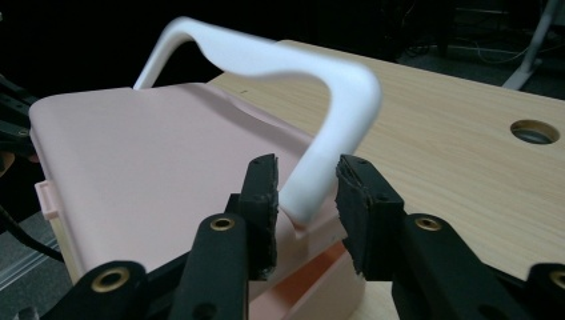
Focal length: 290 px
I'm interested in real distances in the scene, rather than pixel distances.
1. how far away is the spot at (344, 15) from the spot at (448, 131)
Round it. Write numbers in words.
one hundred twenty-five centimetres
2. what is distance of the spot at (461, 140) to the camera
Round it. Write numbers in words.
thirty-eight centimetres
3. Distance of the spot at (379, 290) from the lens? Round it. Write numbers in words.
twenty-seven centimetres
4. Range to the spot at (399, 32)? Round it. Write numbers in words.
one hundred eighty centimetres
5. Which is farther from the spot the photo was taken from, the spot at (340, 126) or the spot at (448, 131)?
the spot at (448, 131)
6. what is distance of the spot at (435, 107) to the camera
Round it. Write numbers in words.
forty-four centimetres
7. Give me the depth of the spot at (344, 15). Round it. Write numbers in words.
one hundred forty-four centimetres
